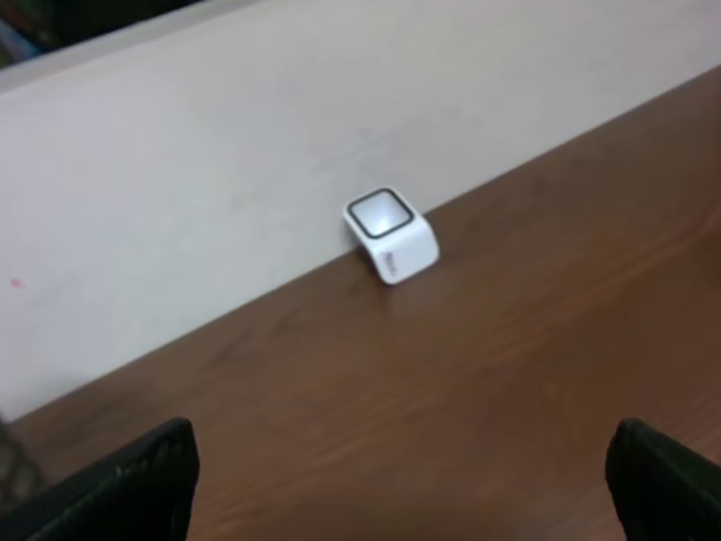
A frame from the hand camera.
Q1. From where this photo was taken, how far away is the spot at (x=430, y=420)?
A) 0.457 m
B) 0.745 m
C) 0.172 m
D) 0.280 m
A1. A

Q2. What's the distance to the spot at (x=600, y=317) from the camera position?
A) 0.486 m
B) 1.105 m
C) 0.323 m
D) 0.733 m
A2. A

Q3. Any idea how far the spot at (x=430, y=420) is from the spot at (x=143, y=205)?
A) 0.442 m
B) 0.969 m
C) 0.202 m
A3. A

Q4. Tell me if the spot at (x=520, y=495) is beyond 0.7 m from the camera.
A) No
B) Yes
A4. A

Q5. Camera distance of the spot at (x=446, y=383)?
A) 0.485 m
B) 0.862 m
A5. A

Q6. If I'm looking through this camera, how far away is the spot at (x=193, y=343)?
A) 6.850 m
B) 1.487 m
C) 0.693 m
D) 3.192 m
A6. C

